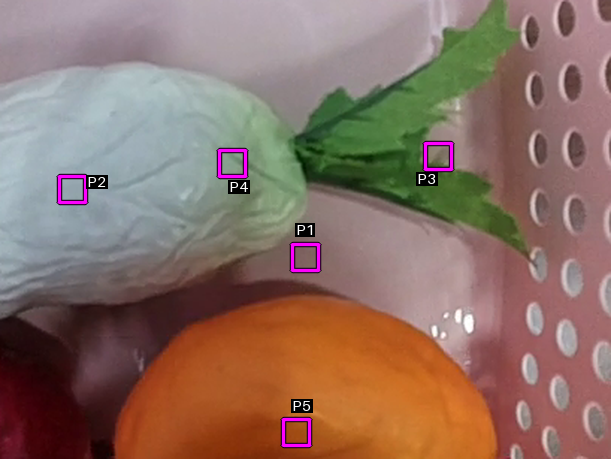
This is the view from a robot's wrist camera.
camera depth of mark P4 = 0.095m
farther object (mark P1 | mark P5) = Mark P1
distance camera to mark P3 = 0.133m
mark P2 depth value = 0.085m
